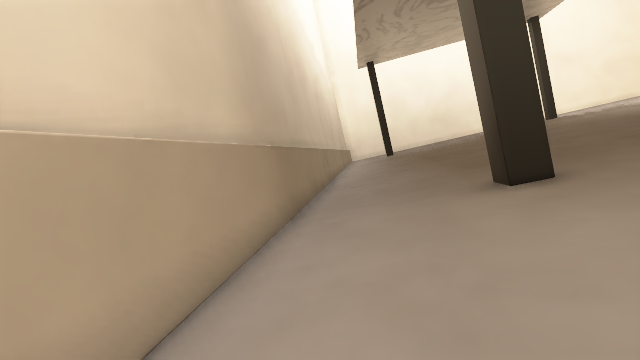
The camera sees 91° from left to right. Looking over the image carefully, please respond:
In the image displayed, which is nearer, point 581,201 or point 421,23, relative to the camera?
point 581,201

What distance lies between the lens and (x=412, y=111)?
120.51 inches

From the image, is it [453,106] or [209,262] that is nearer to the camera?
[209,262]

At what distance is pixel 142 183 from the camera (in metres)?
0.192

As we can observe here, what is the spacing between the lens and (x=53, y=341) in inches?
4.89

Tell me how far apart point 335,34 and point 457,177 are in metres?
2.924

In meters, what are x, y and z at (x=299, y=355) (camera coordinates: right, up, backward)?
(-0.009, -0.076, -0.137)

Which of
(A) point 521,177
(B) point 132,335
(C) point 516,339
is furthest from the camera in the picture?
(A) point 521,177

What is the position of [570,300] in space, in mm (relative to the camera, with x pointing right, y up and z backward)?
(104, -50, -131)

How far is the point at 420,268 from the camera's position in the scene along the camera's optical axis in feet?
0.652

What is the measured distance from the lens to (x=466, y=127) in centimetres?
300.7

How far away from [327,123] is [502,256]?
158.0cm

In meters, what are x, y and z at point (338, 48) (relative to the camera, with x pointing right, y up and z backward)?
(0.181, 1.287, -3.102)

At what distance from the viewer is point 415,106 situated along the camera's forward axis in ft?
10.016

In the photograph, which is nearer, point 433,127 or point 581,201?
point 581,201

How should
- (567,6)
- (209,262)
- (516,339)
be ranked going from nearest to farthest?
(516,339), (209,262), (567,6)

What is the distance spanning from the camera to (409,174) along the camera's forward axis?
760 mm

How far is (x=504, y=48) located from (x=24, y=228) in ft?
1.425

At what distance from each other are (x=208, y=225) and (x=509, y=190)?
318 millimetres

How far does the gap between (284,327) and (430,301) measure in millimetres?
75

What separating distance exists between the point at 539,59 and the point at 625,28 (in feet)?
4.627

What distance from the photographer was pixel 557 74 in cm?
286.1

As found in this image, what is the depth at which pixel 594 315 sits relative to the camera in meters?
0.119
